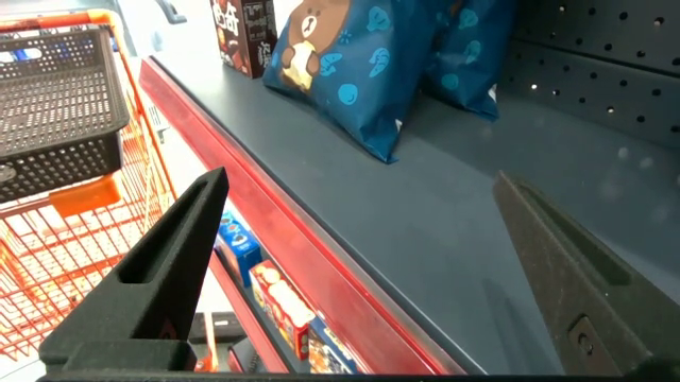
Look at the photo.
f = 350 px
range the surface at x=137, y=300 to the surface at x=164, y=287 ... 0.006m
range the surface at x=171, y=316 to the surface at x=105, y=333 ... 0.016m
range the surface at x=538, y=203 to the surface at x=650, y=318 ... 0.041m
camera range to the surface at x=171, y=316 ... 0.078m
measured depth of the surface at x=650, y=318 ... 0.067m
